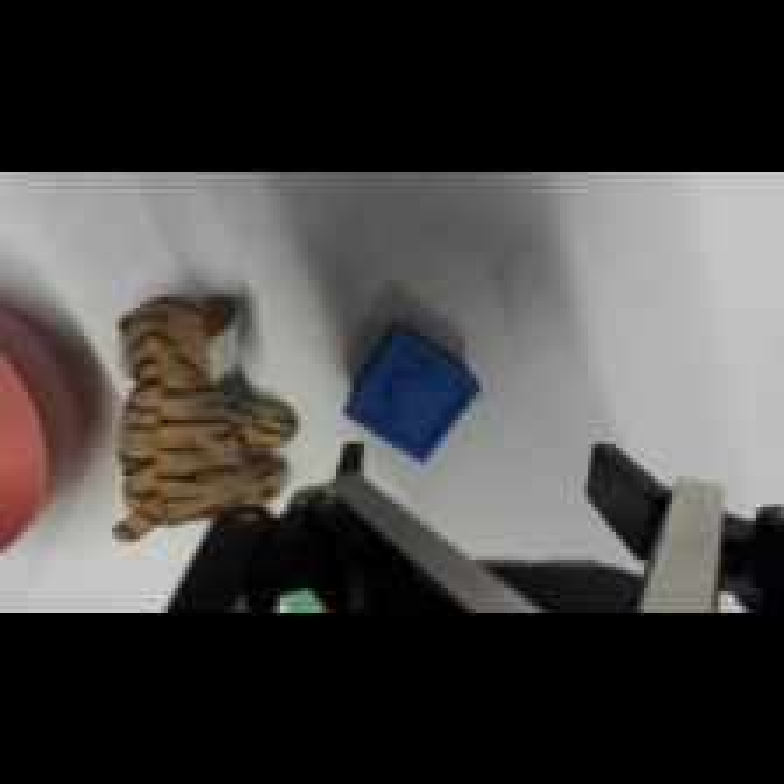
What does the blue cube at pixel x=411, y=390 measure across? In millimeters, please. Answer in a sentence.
The estimated width of the blue cube at pixel x=411, y=390 is 57 millimeters.
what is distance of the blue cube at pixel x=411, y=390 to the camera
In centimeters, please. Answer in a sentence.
From the lens, the blue cube at pixel x=411, y=390 is about 22.7 centimeters away.
